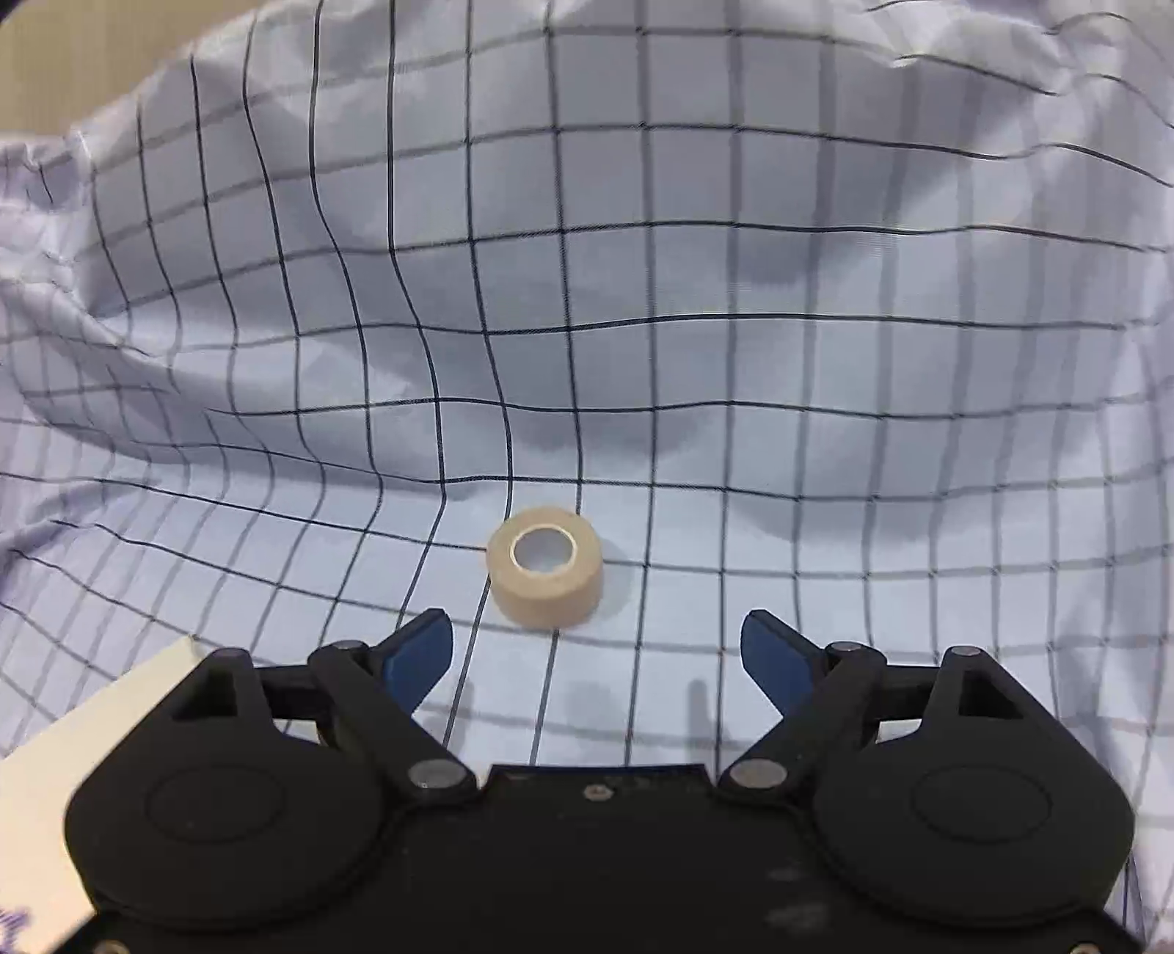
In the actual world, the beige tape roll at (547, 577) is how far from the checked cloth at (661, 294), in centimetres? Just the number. 11.1
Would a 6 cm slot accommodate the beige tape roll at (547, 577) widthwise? yes
